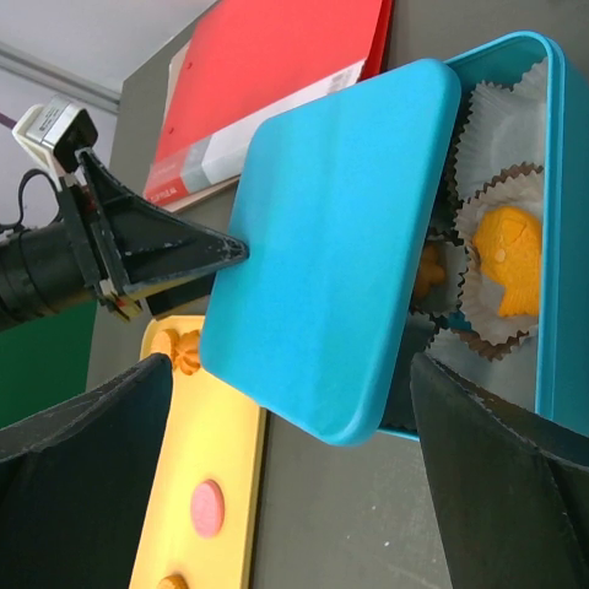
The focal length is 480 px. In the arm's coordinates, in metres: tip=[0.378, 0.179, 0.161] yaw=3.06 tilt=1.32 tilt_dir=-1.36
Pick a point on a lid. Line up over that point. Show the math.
Lid: at (334, 201)
Spot straight below the gripper: (504, 399)
Gap right in the image ≈ -0.043 m
Gap up in the image ≈ 0.101 m
Image right, in the arm's axes = (cos(yaw), sin(yaw)) = (cos(3.06), sin(3.06)) = (-0.997, 0.082)
Image up, in the arm's axes = (-sin(yaw), cos(yaw)) = (-0.082, -0.997)
Move = gap right · image right + gap up · image up = -0.043 · (-0.997, 0.082) + 0.101 · (-0.082, -0.997) = (0.035, -0.104) m
New position = tip + move = (0.378, 0.179) + (0.035, -0.104) = (0.413, 0.075) m
Distance to move = √(0.035² + (-0.104)²) = 0.110 m
Lined up to begin with (within 0.02 m)? 0.110 ≥ 0.02, so no
